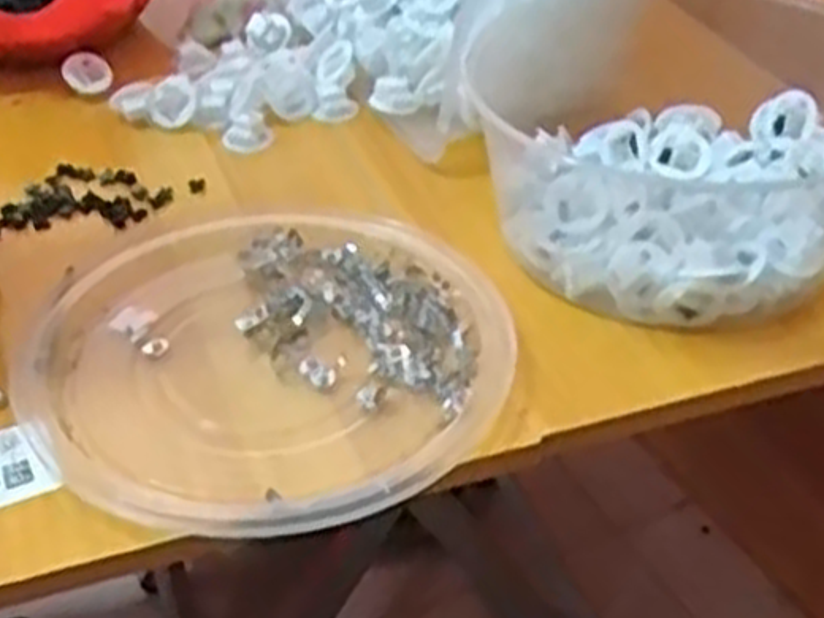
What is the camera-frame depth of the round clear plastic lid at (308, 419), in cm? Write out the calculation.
Opposite edges: (11, 376), (514, 376)
Real size parallel to the image plane ≈ 25.3 cm
Size in the image = 514 - 11 = 503 px
Focal length ≈ 1190 px
Distance = focal length × real size / size in the image = 1190 × 25.3 / 503 = 59.9 cm
